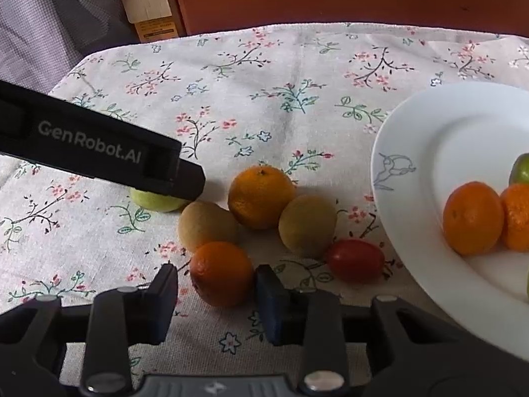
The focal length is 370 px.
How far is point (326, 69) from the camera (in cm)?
28.7
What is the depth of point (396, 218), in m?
0.161
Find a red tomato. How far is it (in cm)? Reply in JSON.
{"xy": [355, 260], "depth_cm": 15.2}
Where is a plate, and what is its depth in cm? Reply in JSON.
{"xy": [469, 130], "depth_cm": 20.0}
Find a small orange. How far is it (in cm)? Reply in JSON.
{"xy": [222, 272], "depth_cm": 13.5}
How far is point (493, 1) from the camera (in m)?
0.238
